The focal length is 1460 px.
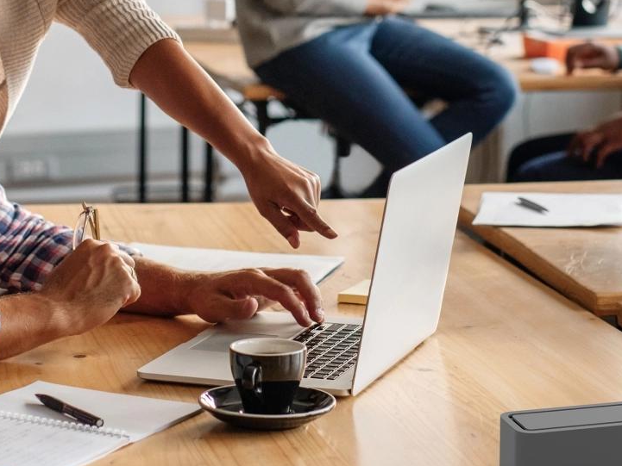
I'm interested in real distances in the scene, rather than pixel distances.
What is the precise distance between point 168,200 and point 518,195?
388 cm

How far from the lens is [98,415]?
1316 millimetres

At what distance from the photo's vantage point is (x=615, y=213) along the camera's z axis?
6.98ft

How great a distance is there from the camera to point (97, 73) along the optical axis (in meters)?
6.14

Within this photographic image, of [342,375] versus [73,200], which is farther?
[73,200]

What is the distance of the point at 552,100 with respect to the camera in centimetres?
460

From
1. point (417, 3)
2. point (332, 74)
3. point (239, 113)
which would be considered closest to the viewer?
point (239, 113)

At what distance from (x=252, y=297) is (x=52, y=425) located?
421 mm

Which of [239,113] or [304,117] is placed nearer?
[239,113]

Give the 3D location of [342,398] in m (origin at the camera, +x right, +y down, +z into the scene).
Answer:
(0.03, 0.16, 1.38)

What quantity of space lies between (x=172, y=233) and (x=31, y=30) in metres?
0.36

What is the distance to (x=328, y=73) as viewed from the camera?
12.1 feet

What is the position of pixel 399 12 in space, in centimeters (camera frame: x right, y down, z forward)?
(27, -66, 435)

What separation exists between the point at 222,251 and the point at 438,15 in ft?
10.4

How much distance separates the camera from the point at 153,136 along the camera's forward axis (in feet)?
20.5

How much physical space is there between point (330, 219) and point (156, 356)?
27.6 inches

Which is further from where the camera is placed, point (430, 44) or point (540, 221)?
point (430, 44)

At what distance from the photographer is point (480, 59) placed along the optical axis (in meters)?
3.85

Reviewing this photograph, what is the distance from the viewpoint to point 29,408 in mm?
1347

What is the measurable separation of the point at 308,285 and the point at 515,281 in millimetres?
316

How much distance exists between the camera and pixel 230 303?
5.46 feet

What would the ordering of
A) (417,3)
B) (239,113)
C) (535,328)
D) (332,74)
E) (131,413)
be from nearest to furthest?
(131,413)
(535,328)
(239,113)
(332,74)
(417,3)

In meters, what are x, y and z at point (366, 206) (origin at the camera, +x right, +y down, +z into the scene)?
(0.09, -0.04, 2.30)
